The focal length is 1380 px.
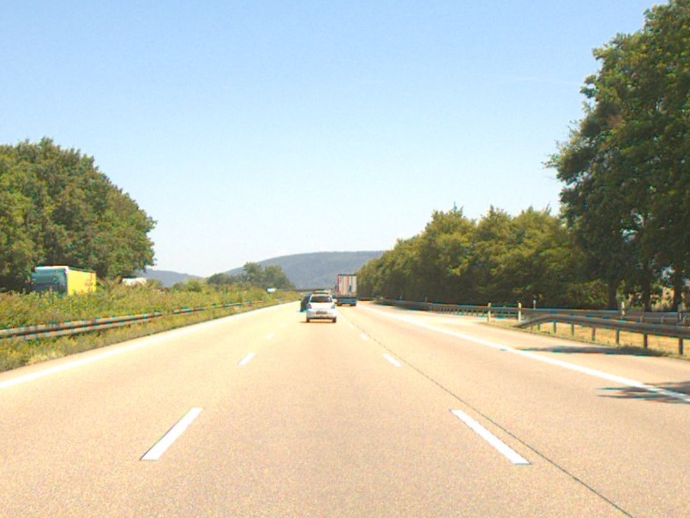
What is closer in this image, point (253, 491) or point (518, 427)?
point (253, 491)

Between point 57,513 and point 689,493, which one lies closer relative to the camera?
point 57,513

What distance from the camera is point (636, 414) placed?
59.1 ft

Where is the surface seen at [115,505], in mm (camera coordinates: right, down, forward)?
(-1696, 1736, 10181)

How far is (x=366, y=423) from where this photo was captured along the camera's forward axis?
16814 millimetres

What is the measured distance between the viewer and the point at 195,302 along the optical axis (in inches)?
3075

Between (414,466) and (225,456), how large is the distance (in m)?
1.91

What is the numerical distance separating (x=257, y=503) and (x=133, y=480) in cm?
165

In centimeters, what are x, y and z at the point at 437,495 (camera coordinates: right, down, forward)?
(72, 174, 1066)

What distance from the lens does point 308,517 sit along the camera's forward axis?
9482 millimetres

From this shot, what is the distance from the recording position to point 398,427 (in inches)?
637

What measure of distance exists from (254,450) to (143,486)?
8.72ft

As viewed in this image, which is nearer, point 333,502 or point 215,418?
point 333,502

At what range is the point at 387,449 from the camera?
1387 centimetres

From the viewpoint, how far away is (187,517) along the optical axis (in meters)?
9.56

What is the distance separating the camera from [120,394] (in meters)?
21.6

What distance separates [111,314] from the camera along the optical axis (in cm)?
4600

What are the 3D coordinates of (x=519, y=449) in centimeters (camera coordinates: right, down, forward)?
(177, 183, 1392)

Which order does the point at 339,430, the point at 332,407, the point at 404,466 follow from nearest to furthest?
1. the point at 404,466
2. the point at 339,430
3. the point at 332,407

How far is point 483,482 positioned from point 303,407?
781cm

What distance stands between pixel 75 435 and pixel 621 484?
6452 millimetres

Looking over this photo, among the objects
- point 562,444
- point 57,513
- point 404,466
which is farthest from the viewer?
point 562,444

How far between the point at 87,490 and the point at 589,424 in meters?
7.71
